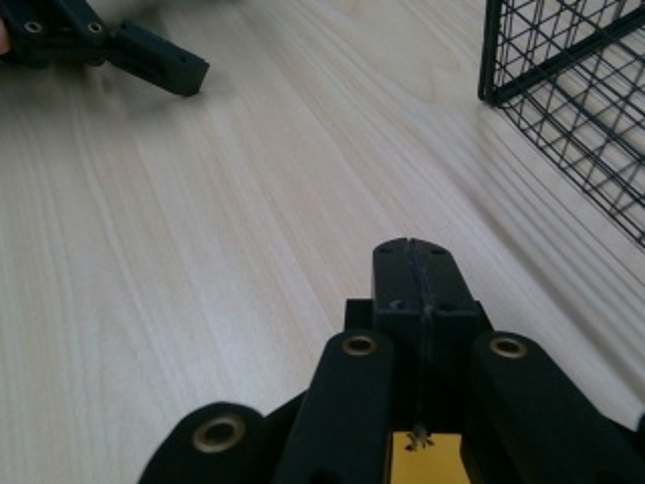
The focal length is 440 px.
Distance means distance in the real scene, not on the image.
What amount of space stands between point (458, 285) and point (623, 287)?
0.316 ft

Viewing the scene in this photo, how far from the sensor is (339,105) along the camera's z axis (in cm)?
21.1

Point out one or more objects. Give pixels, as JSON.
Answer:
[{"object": "basket", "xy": [643, 122]}, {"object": "sponge", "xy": [422, 458]}]

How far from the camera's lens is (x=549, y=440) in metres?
0.05

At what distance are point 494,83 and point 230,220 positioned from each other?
13.2 centimetres

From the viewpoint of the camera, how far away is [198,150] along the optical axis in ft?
0.72

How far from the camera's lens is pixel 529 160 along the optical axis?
172mm

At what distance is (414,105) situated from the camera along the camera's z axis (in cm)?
19.9

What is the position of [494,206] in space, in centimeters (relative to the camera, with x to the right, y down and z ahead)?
(6.8, -1.4, 16.6)

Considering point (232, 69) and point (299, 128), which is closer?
point (299, 128)

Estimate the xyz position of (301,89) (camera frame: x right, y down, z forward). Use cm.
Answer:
(-1.0, -7.7, 22.2)

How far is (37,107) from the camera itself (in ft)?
0.88

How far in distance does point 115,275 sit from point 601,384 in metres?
0.19

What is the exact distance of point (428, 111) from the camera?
19.6 centimetres

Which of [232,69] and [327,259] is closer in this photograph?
[327,259]

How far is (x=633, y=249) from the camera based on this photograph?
145 millimetres

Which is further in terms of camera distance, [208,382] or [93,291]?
[93,291]

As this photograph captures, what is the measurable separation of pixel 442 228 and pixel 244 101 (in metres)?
0.12
